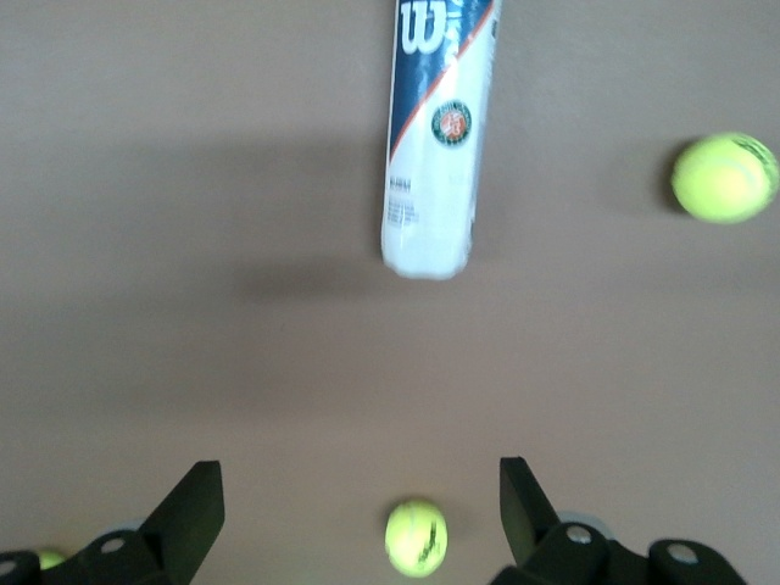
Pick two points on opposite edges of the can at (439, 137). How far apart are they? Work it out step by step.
Real size ~ 6.9 cm
Opposite edges: (387, 134), (482, 140)
Size in the image = sqrt((482 - 387)**2 + (140 - 134)**2) = 95 px
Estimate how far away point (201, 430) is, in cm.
51.2
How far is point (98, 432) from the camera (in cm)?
51.6
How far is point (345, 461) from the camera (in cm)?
52.3
